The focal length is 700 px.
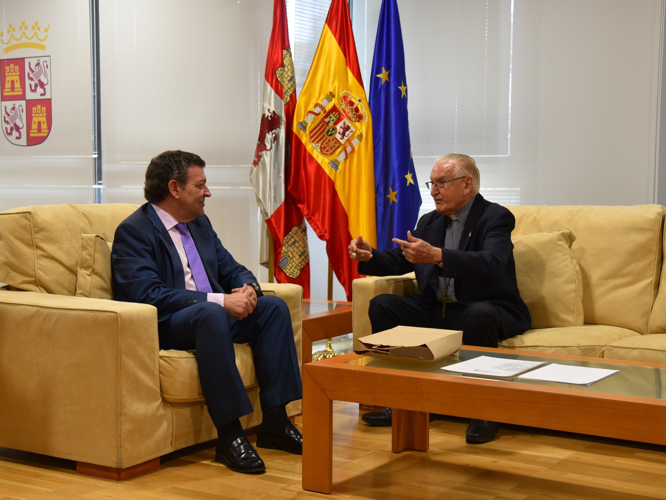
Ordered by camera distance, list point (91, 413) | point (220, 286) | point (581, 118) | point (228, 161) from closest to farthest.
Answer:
point (91, 413)
point (220, 286)
point (581, 118)
point (228, 161)

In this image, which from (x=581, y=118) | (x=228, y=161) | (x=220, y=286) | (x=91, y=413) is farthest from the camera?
(x=228, y=161)

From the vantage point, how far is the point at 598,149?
363 cm

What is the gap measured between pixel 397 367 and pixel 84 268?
3.89 ft

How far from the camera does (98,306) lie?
6.85 ft

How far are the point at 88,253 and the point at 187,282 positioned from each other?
0.35m

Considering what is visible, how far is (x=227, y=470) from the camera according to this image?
7.21 ft

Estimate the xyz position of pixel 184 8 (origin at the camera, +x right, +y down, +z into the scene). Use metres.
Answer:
(-0.95, -1.54, 4.46)

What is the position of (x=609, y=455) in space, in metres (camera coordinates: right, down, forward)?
(0.92, 0.68, 2.32)

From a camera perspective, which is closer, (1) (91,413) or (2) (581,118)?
(1) (91,413)

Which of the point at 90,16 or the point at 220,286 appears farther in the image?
the point at 90,16

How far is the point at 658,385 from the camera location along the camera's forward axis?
167 cm

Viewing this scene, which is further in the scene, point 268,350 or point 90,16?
point 90,16

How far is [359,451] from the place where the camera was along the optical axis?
93.8 inches

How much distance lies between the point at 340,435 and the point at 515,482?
2.39 ft

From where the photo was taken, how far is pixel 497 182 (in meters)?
3.93

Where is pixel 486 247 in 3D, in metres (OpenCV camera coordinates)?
(0.58, -0.01, 2.67)

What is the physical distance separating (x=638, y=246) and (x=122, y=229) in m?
2.03

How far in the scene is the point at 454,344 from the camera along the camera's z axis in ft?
6.57

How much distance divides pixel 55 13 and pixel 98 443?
373 centimetres

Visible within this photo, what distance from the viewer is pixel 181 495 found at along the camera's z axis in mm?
1962

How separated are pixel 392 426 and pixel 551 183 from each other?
75.1 inches

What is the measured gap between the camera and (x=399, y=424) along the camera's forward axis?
2.36 metres
